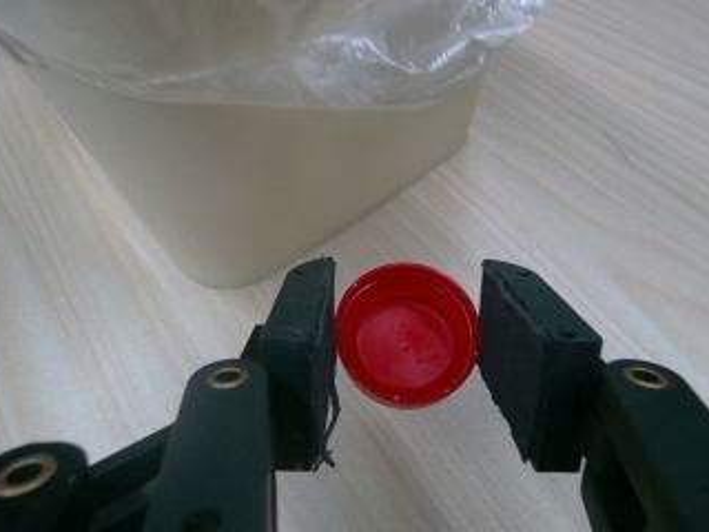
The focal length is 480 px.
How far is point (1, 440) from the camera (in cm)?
14.3
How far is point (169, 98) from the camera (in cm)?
9.6
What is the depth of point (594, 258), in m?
0.177
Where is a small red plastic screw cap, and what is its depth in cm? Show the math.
Position in the image: (408, 346)
Opposite edges: (407, 262), (407, 406)
Span in pixels = 406 - 262 = 144 px
Physical span ~ 2.7 cm
Depth = focal length * physical span / span in pixels = 480 * 2.7 / 144 = 9.0 cm
